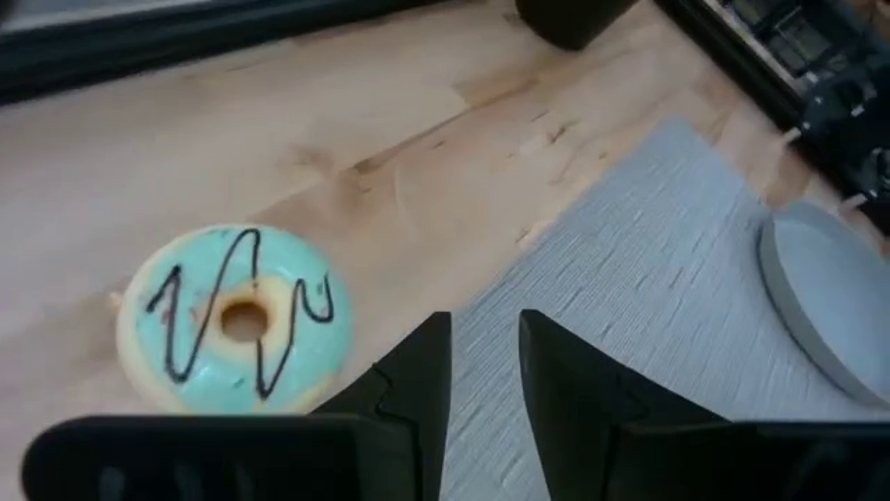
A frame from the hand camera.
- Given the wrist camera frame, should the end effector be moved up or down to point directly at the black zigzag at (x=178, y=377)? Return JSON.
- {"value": "down"}
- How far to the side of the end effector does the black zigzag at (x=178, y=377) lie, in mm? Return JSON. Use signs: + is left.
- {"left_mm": 100}
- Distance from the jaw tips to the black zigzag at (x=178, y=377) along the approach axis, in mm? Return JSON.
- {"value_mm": 29}
